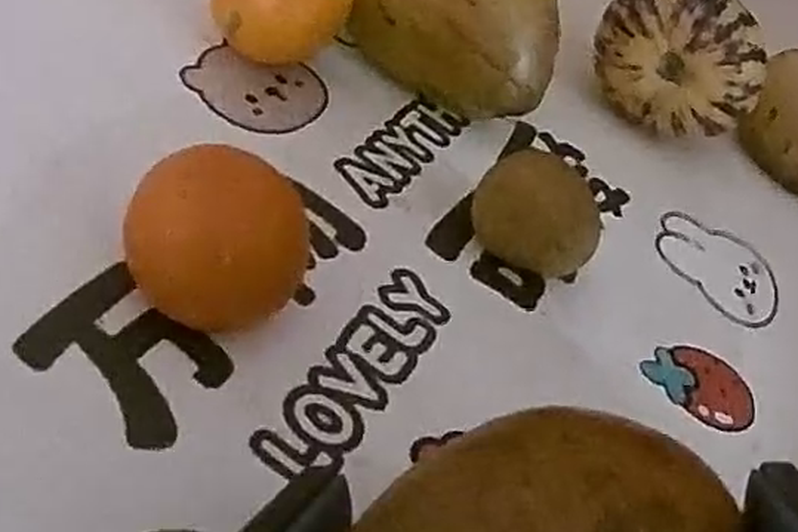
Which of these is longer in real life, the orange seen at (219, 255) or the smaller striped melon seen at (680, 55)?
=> The smaller striped melon
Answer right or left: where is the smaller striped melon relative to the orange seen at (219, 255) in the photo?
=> Right
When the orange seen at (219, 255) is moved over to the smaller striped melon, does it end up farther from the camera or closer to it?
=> Farther
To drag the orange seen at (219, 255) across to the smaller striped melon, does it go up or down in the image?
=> Up
